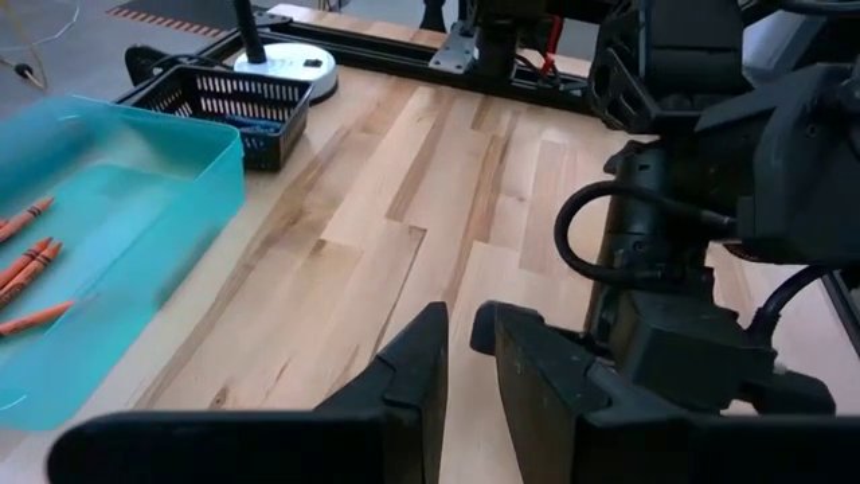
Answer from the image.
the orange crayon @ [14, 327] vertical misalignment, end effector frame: Down: 96 mm
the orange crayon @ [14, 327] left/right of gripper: Left
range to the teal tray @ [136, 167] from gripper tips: 444 mm
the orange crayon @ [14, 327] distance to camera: 292 mm
